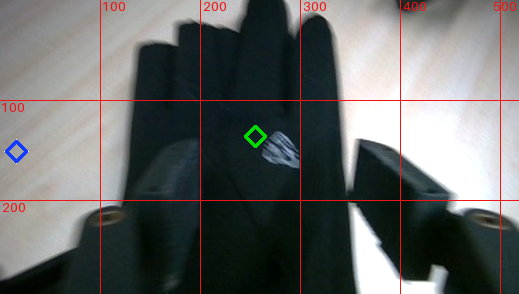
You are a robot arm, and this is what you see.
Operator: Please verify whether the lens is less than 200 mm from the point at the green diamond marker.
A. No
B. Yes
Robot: B.
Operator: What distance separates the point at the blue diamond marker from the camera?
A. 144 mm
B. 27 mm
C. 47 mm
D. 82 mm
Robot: A.
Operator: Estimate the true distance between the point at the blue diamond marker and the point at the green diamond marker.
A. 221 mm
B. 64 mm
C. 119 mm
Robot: C.
